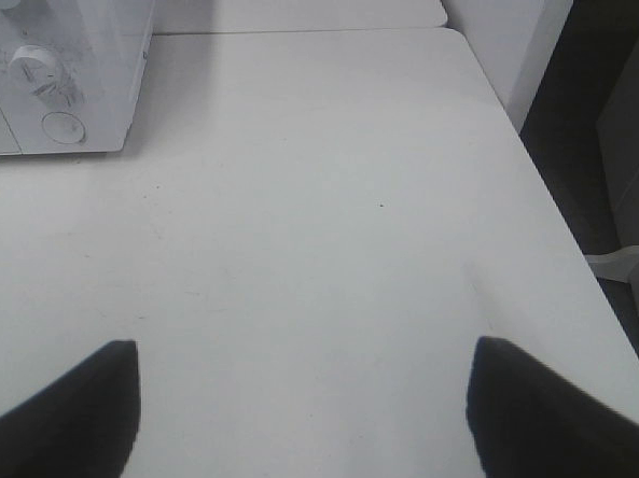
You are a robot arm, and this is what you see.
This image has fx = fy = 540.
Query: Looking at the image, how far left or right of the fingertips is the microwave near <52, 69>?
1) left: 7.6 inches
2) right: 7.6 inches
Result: 1
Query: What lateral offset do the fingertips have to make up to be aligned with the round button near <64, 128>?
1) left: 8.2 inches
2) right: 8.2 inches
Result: 1
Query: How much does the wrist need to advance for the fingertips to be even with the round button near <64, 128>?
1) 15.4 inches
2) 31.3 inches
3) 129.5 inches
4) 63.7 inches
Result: 1
